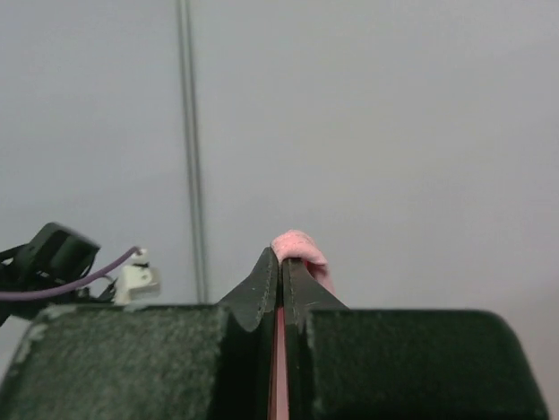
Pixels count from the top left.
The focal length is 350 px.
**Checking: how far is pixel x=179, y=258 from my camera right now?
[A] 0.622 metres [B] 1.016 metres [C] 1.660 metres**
B

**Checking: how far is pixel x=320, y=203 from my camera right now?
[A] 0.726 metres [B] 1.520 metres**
A

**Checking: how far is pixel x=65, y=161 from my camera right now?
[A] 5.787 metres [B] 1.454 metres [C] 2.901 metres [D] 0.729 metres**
D

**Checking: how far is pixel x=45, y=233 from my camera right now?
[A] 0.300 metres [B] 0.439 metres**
B

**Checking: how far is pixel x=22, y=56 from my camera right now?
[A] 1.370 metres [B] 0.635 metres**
B

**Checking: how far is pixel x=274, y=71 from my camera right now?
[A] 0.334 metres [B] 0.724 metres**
B

